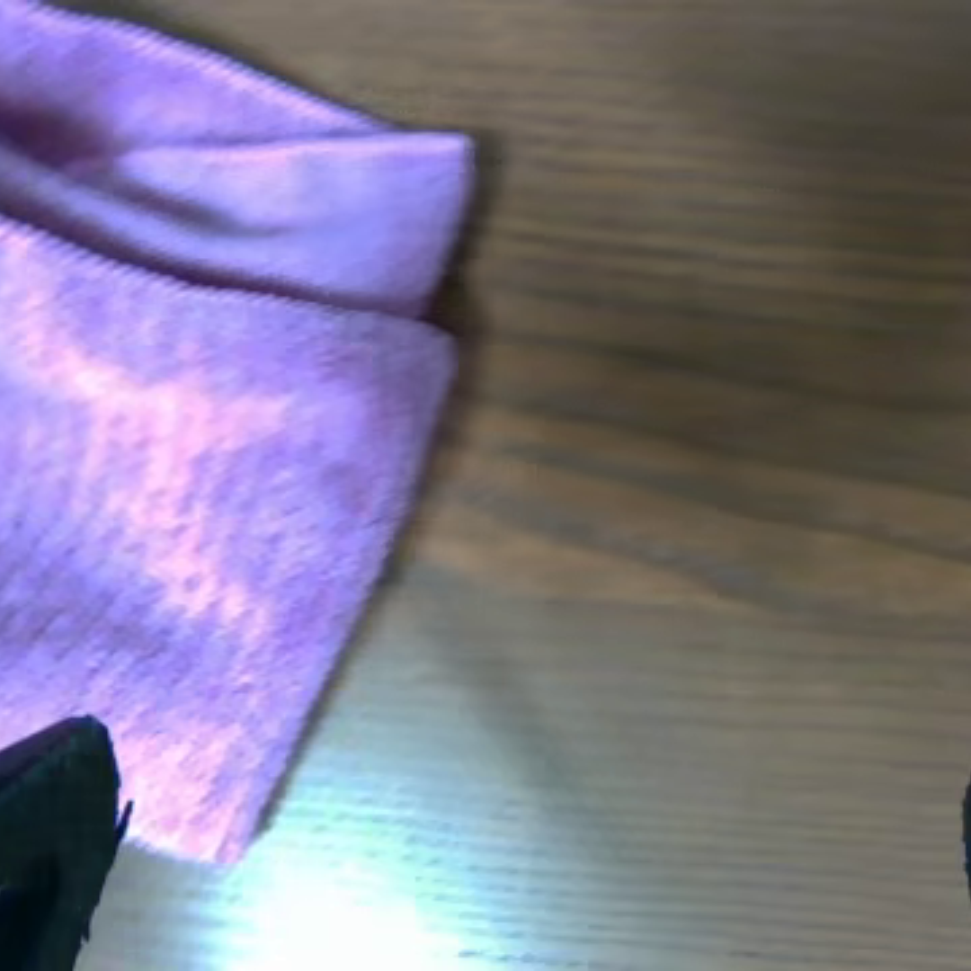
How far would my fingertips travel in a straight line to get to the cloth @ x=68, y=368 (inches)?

Around 5.5 inches to the cloth @ x=68, y=368.

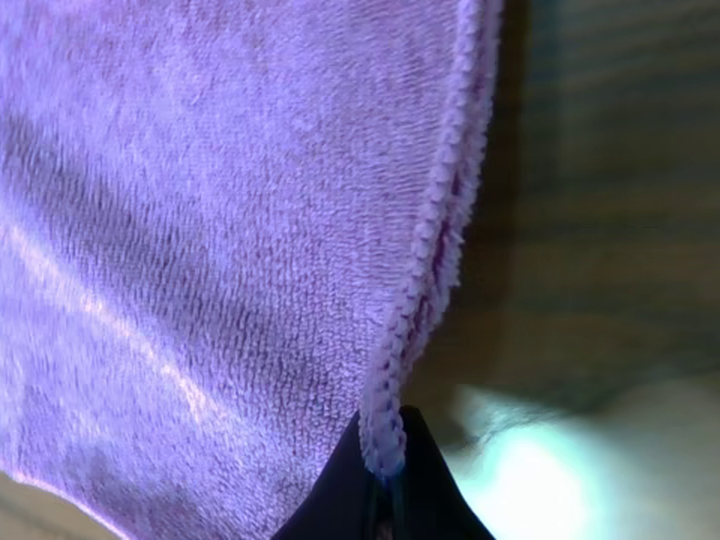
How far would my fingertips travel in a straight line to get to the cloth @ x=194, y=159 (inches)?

Around 3.2 inches to the cloth @ x=194, y=159.

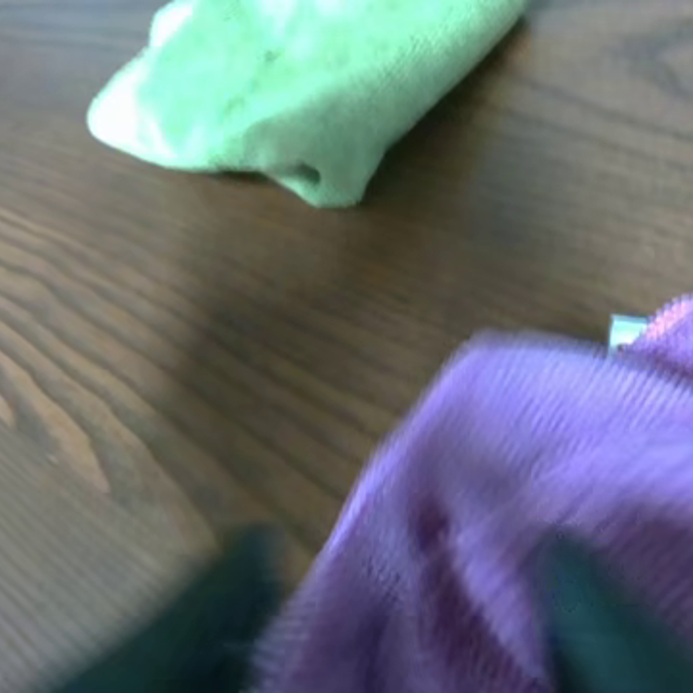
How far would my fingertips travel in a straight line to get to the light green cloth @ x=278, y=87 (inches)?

Around 8.3 inches to the light green cloth @ x=278, y=87.

